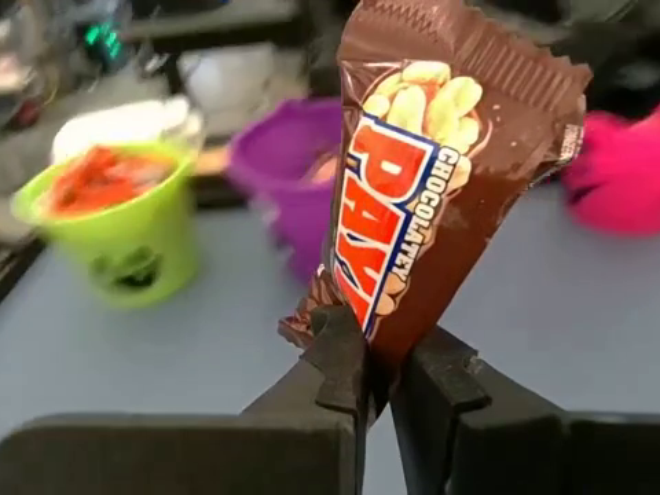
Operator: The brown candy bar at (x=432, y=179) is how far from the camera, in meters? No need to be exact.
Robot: 0.07
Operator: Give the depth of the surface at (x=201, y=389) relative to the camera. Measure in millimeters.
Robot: 344
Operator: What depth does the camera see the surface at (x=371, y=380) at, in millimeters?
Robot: 87
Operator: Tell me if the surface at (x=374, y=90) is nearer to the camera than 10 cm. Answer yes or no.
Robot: yes
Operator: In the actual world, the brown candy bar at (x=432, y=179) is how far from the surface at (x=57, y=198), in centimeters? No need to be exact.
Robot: 39
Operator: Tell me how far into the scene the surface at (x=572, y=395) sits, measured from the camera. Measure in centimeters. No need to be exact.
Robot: 30
